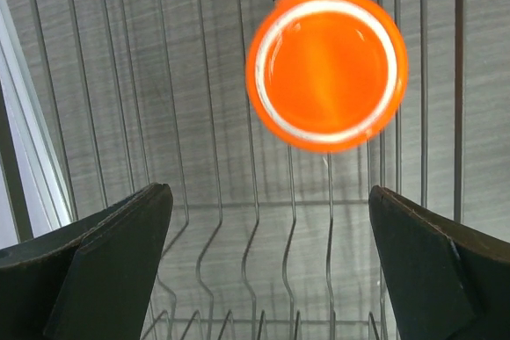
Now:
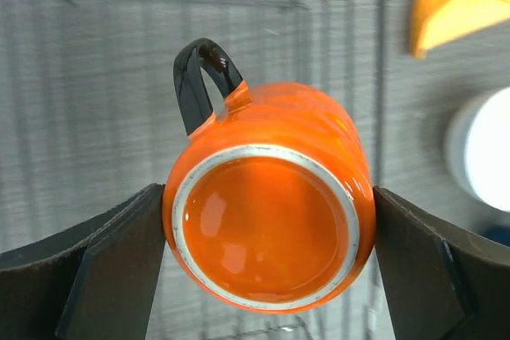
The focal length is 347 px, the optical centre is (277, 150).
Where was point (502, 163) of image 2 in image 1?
out of view
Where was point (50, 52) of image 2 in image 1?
[119, 29]
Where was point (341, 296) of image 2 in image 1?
hidden
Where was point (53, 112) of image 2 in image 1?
[125, 87]
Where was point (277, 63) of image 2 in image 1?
hidden
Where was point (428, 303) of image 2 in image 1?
on the gripper
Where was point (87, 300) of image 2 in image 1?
on the gripper
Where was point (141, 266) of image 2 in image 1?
on the gripper
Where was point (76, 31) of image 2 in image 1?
[140, 5]
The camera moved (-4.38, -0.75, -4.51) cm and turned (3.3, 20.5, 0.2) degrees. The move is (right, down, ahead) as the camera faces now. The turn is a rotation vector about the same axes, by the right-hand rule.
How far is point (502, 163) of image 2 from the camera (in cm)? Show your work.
In image 1: out of view, so can't triangulate
Depth: about 32.1 cm
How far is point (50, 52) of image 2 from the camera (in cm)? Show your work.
In image 1: (119, 29)
Lens distortion: small
With the camera's turn undone = (119, 29) rotated by (-3.3, -20.5, -0.2) degrees = (-64, 22)
Shift in x = -64 - 50 = -114 px
Pixels from centre = -64 - 277 = -341 px
Depth = (focal length * move right - pixels from centre * move ahead) / shift = (347 * (-4.38) - (-341) * (-4.51)) / (-114) = (-1519.86 - 1537.91) / (-114) = -3057.77 / (-114) = 26.8 cm
